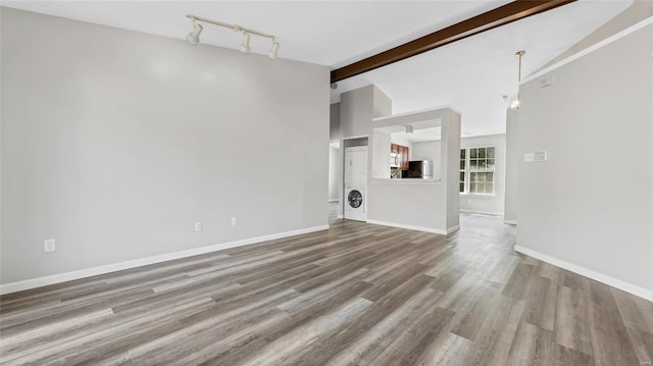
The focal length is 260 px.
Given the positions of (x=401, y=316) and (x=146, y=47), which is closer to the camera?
(x=401, y=316)

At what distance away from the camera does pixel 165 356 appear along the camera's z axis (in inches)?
62.3

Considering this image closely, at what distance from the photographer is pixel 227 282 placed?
2.69 meters

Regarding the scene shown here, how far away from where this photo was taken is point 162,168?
11.0ft

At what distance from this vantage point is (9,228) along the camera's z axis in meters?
2.57

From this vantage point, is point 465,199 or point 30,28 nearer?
point 30,28

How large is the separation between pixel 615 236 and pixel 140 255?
17.5ft

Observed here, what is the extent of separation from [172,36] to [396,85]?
431cm

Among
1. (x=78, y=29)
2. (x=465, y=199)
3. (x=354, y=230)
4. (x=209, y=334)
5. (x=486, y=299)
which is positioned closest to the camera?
(x=209, y=334)

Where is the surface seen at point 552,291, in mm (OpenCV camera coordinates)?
(2196, 1051, 2520)

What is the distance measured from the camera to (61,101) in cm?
278

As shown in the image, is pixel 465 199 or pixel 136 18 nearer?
pixel 136 18

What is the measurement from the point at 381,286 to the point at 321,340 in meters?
1.01

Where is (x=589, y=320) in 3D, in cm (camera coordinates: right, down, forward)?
(202, 106, 199)

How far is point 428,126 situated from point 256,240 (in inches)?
169

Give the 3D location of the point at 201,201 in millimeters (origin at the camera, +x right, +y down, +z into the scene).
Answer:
(-1776, 261, 3686)

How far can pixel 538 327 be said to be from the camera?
189 cm

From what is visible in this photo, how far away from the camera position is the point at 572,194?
3078mm

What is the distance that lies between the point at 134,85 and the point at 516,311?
461 centimetres

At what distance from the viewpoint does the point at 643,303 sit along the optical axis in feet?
7.48

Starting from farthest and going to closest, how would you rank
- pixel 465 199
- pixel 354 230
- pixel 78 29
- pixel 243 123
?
1. pixel 465 199
2. pixel 354 230
3. pixel 243 123
4. pixel 78 29

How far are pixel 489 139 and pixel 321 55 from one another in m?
7.39

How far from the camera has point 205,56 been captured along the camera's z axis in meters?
3.67
